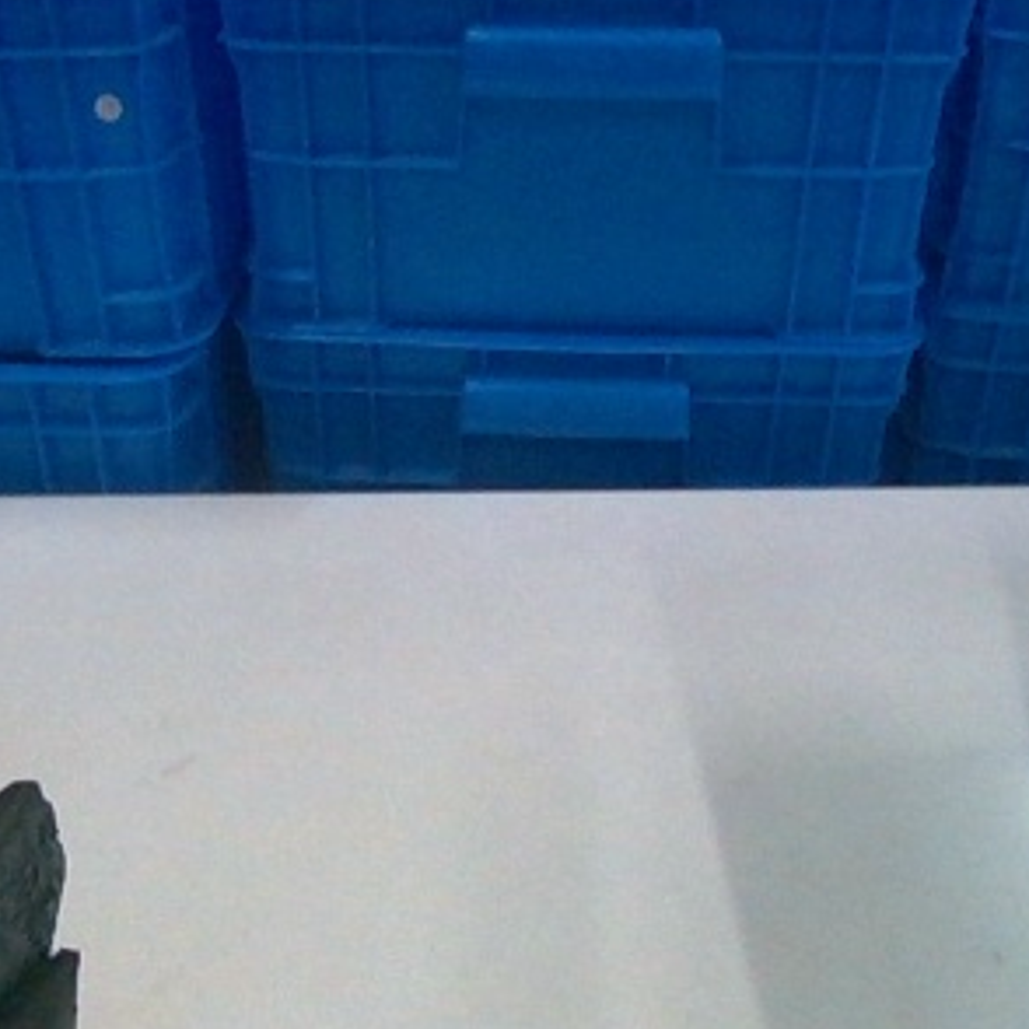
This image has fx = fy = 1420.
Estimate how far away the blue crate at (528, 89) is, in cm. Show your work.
Physical span ≈ 28.5 cm
Edge pixels: (243, 89), (943, 89)
Span in pixels = 943 - 243 = 700 px
Depth = focal length · physical span / span in pixels = 1420 · 28.5 / 700 = 57.8 cm
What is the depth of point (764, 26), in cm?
55.5
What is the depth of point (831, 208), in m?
0.599
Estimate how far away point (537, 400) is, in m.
0.629
